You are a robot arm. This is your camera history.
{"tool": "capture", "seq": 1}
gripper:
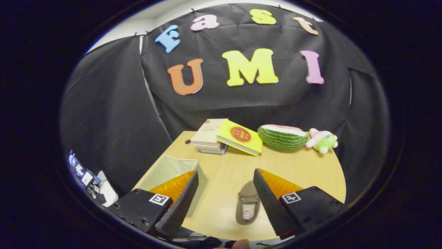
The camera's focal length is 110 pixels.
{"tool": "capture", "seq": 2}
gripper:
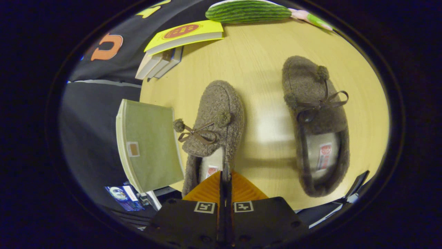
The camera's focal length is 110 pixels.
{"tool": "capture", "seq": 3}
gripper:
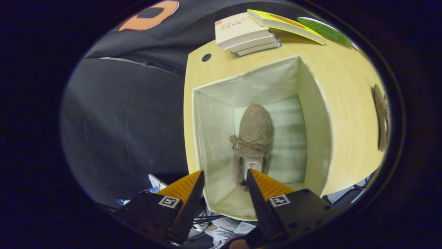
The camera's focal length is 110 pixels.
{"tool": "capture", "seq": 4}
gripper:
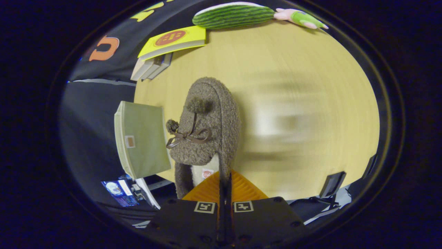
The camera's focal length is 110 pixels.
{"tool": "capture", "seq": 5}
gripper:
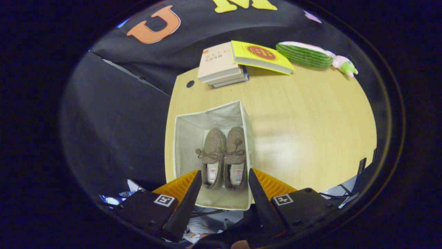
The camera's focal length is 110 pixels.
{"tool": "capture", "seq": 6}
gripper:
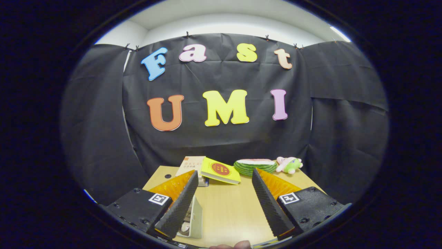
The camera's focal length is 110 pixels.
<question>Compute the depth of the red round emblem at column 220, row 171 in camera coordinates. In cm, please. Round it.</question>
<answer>64 centimeters</answer>
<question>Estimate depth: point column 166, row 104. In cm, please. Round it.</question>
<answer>81 centimeters</answer>
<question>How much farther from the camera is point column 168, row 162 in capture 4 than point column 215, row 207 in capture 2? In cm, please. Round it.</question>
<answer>30 centimeters</answer>
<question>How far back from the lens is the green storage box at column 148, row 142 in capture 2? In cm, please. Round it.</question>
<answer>24 centimeters</answer>
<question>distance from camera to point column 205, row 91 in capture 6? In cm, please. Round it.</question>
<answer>82 centimeters</answer>
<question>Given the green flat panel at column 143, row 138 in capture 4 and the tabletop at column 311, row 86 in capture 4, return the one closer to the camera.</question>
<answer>the tabletop</answer>
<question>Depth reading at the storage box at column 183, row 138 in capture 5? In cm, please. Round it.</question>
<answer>31 centimeters</answer>
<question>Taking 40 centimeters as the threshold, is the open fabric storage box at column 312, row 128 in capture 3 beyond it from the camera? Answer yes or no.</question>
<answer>no</answer>
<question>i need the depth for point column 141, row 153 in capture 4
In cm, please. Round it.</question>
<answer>27 centimeters</answer>
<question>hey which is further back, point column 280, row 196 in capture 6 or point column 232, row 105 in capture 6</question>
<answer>point column 232, row 105 in capture 6</answer>
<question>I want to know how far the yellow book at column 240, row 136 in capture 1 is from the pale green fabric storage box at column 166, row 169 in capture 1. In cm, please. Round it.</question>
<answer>43 centimeters</answer>
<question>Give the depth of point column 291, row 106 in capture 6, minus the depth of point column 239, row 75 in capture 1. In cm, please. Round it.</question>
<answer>23 centimeters</answer>
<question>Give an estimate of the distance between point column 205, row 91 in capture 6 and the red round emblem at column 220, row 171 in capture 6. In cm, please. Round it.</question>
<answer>66 centimeters</answer>
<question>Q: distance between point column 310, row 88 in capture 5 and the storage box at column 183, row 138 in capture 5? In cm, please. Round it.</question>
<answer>53 centimeters</answer>
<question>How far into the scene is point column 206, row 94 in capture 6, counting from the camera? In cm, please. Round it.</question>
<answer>82 centimeters</answer>
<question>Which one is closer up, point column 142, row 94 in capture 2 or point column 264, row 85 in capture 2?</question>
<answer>point column 264, row 85 in capture 2</answer>
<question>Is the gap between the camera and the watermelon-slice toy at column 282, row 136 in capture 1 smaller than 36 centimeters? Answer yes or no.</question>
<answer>no</answer>
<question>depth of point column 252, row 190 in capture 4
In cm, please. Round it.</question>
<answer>9 centimeters</answer>
